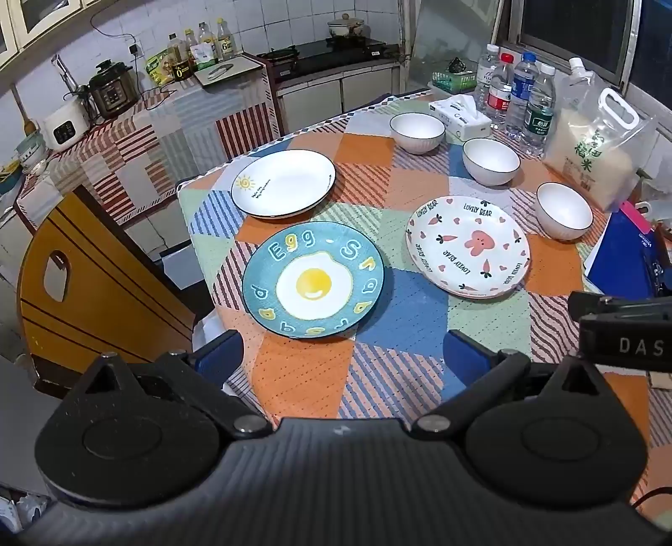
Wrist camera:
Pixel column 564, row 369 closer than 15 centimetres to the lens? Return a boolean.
true

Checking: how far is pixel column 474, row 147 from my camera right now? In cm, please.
56.1 centimetres

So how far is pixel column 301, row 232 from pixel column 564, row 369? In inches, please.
17.4 inches

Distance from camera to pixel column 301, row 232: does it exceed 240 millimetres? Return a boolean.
true

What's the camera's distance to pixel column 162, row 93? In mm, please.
1135 millimetres

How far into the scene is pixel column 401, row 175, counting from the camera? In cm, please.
59.5 centimetres

